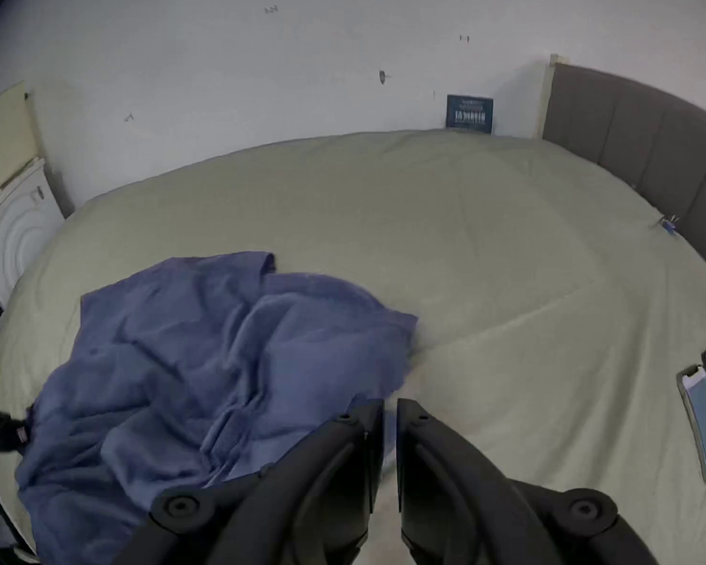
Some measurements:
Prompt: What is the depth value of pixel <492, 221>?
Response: 336 millimetres

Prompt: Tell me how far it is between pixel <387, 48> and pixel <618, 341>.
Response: 930 millimetres

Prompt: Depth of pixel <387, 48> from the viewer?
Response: 630 millimetres

